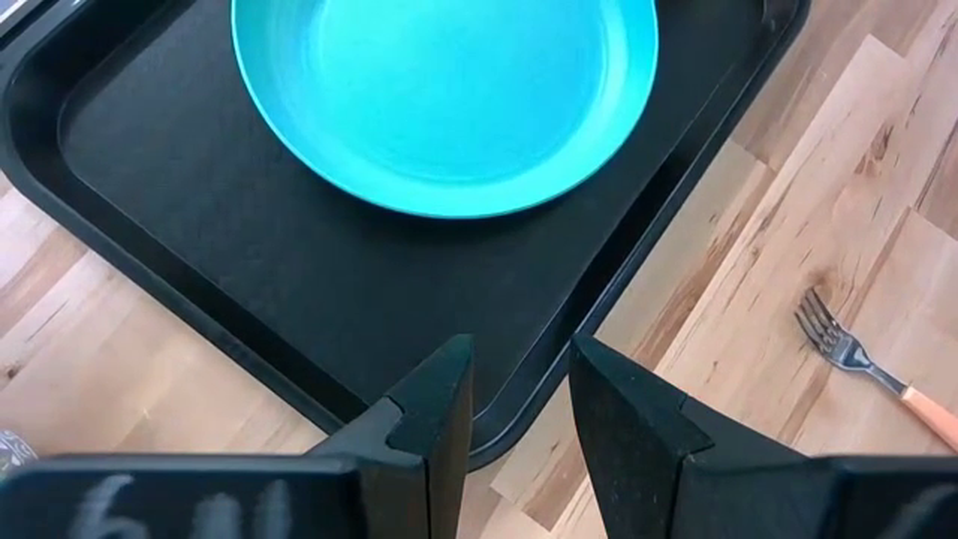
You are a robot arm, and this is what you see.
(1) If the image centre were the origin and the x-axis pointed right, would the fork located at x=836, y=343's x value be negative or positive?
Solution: Positive
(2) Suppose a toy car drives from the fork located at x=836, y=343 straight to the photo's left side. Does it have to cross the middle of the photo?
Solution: Yes
